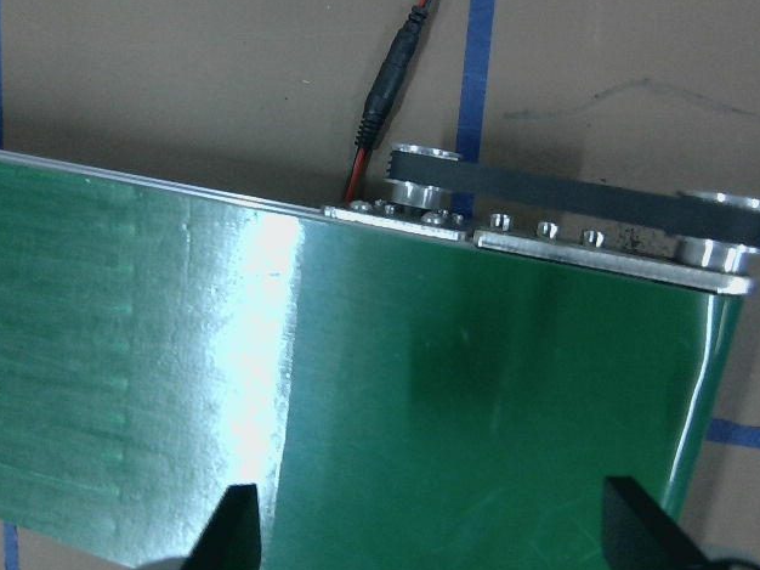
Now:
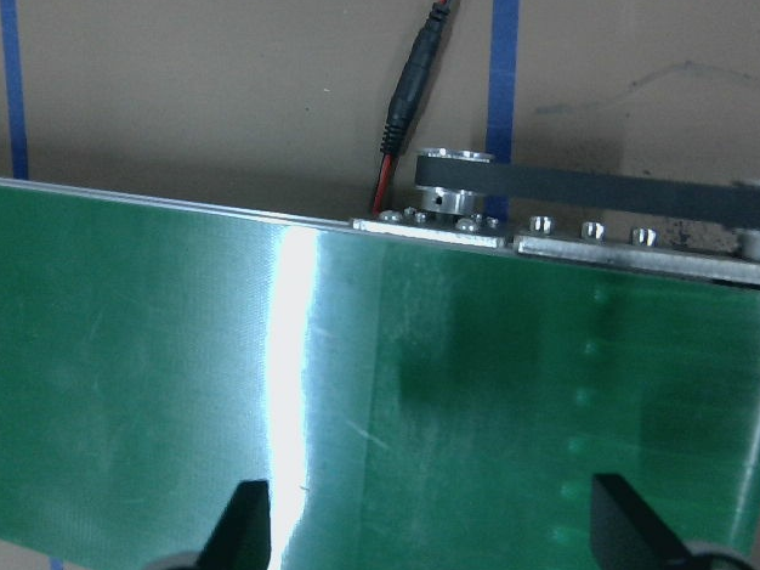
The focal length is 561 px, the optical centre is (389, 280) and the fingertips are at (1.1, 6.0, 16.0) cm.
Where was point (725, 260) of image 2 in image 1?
[664, 263]
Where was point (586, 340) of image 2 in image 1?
[537, 331]
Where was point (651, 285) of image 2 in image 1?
[597, 282]
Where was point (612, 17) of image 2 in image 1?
[579, 32]
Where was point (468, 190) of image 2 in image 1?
[435, 186]
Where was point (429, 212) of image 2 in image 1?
[397, 204]
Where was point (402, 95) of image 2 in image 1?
[379, 92]
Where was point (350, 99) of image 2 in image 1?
[328, 91]
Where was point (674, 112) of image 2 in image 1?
[631, 125]
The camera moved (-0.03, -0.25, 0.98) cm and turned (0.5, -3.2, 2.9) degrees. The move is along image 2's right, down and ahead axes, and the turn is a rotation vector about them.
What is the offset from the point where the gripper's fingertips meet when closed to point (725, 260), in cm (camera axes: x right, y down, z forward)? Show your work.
Match in image 1: (664, 263)
Lens distortion: small
Without the rotation = (664, 263) rotated by (-0.5, 3.2, -2.9) degrees = (703, 252)
Parallax in x = 703 - 725 = -22 px
Pixels from centre = 703 - 389 = 314 px
Depth = (focal length * move right - pixels from centre * move ahead) / parallax = (561 * (-0.03) - 314 * 0.98) / (-22) = (-16.83 - 307.72) / (-22) = -324.55 / (-22) = 14.8 cm
Right of the camera = (x - centre x) * depth / focal length = (725 - 389) * 14.8 / 561 = 8.9 cm
Down from the camera = (y - centre y) * depth / focal length = (260 - 280) * 14.8 / 561 = -0.5 cm
Offset = (right, down, depth) - fingertips = (8.9, -0.5, 14.8) - (1.1, 6.0, 16.0) = (7.8, -6.5, -1.2) cm
Would the fingertips close on that exact spot? no
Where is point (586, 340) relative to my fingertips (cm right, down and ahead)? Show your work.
Match in image 1: (537, 331)
Lens distortion: small
Without the rotation = (537, 331) rotated by (-0.5, 3.2, -2.9) degrees = (574, 328)
Parallax in x = 574 - 586 = -12 px
Pixels from centre = 574 - 389 = 185 px
Depth = (focal length * move right - pixels from centre * move ahead) / parallax = (561 * (-0.03) - 185 * 0.98) / (-12) = (-16.83 - 181.3) / (-12) = -198.13 / (-12) = 16.5 cm
Right of the camera = (x - centre x) * depth / focal length = (586 - 389) * 16.5 / 561 = 5.8 cm
Down from the camera = (y - centre y) * depth / focal length = (340 - 280) * 16.5 / 561 = 1.8 cm
Offset = (right, down, depth) - fingertips = (5.8, 1.8, 16.5) - (1.1, 6.0, 16.0) = (4.7, -4.2, 0.5) cm
Would the fingertips close on that exact spot? no
